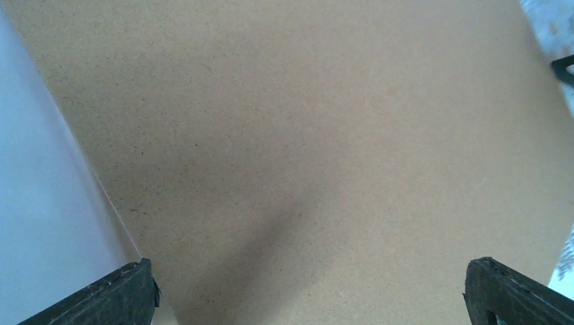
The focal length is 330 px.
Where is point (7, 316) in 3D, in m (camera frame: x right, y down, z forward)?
(-0.088, 0.049, 0.110)

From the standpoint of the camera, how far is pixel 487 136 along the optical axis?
0.247 m

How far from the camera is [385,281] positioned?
6.76 inches

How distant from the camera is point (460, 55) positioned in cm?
25.3

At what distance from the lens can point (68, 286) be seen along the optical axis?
0.381ft

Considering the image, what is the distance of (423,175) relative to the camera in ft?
0.666

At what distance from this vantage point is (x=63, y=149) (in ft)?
0.396

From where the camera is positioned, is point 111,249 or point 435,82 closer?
point 111,249

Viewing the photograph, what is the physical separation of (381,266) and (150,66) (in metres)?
0.145

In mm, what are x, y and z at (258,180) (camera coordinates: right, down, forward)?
(-12, 8, 151)

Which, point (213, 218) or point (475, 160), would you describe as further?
point (475, 160)

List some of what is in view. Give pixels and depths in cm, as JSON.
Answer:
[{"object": "board", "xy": [306, 128], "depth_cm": 16.8}]

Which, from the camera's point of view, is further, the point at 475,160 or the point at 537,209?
the point at 537,209

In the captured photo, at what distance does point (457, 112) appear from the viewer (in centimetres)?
23.4

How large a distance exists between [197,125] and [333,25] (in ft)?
0.340

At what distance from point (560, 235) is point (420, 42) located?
213 mm

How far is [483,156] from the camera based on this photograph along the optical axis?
0.782 feet

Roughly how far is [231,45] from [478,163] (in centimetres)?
19.0
